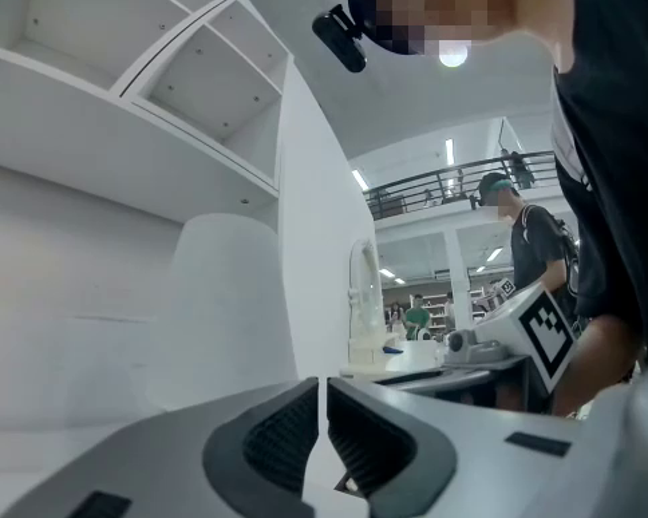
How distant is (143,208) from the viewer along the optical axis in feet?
1.071

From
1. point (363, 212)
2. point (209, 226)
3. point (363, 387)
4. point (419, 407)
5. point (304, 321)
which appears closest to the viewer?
point (419, 407)

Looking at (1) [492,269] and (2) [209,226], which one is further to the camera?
(1) [492,269]

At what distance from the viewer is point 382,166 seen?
16.576 ft

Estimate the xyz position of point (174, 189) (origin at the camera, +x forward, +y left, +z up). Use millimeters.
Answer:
(294, 258, 126)

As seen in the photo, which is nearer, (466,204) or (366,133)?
(466,204)

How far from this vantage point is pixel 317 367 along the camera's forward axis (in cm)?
75.2

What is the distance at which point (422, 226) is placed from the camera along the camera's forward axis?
3503 millimetres

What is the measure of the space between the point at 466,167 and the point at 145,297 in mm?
5059

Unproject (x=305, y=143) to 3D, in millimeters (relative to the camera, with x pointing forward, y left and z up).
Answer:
(1033, 98, 639)

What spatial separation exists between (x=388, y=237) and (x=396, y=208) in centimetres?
70.0

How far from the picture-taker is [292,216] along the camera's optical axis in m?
0.783

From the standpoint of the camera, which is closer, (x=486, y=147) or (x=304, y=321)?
(x=304, y=321)

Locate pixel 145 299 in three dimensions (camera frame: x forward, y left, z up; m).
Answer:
(0.320, 0.364, -0.074)

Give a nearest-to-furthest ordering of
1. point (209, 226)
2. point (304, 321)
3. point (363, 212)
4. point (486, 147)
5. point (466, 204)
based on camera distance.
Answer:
point (209, 226) → point (304, 321) → point (363, 212) → point (466, 204) → point (486, 147)

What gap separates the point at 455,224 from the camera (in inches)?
123.47

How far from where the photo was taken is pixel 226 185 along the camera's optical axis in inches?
12.18

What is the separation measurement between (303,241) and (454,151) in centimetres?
562.9

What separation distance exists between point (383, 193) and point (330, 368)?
4.313 m

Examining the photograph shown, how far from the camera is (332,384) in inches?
3.51

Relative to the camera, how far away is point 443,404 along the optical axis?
0.060 metres

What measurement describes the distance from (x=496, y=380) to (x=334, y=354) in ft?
2.955

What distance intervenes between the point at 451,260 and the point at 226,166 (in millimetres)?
3570
